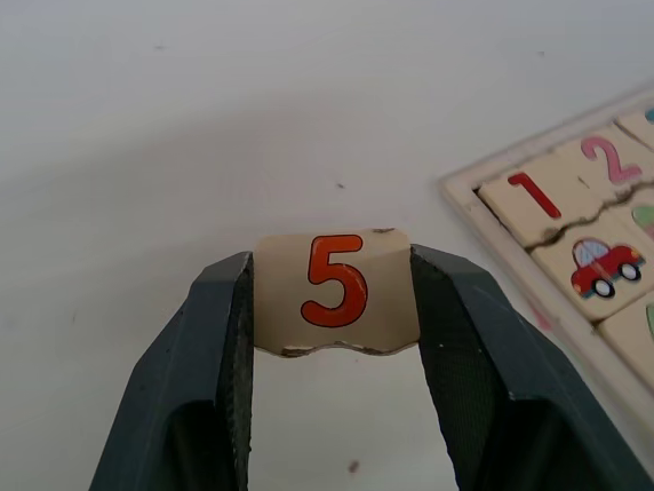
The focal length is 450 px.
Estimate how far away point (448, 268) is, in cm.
8.0
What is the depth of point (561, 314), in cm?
13.8
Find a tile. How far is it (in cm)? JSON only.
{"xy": [537, 196], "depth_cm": 15.7}
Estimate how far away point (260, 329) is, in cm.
9.4
